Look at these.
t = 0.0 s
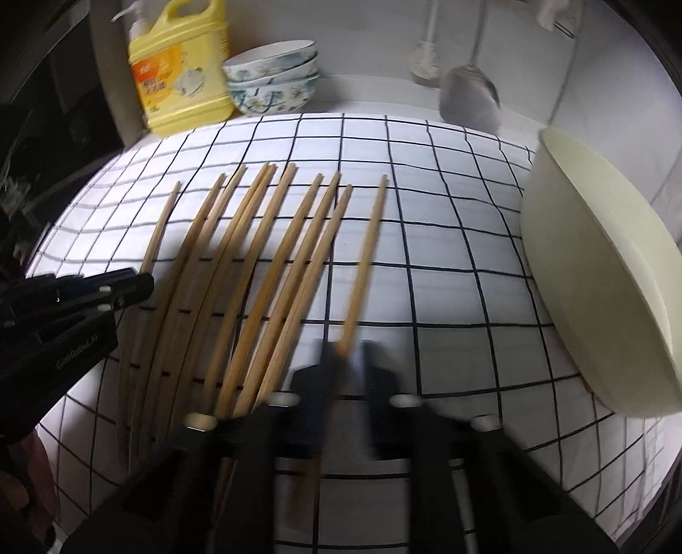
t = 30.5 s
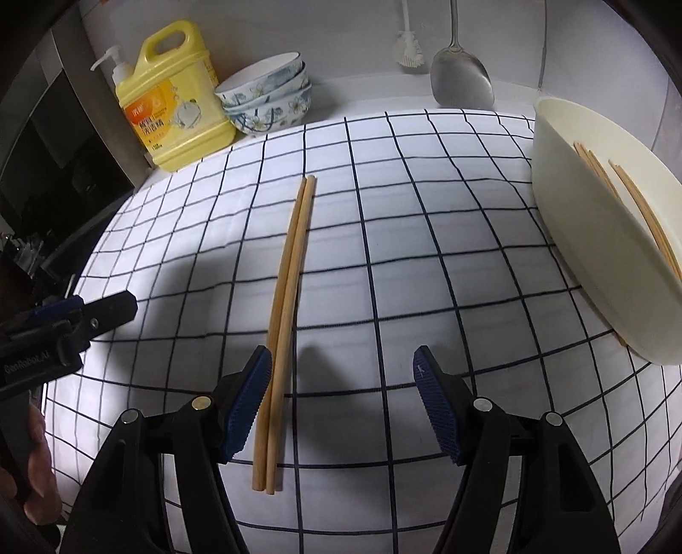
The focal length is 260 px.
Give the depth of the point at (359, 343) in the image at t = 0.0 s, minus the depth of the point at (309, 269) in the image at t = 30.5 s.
-3.9 cm
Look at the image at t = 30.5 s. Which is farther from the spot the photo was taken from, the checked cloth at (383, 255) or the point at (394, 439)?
the checked cloth at (383, 255)
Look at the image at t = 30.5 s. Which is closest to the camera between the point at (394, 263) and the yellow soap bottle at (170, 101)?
the point at (394, 263)
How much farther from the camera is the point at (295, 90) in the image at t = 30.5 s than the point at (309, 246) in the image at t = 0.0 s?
7.3 cm
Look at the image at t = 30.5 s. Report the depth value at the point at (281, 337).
14.6 cm
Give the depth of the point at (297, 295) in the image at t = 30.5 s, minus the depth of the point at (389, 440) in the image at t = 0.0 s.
9.4 cm
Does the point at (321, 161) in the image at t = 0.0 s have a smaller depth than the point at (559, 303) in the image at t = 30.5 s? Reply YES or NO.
NO
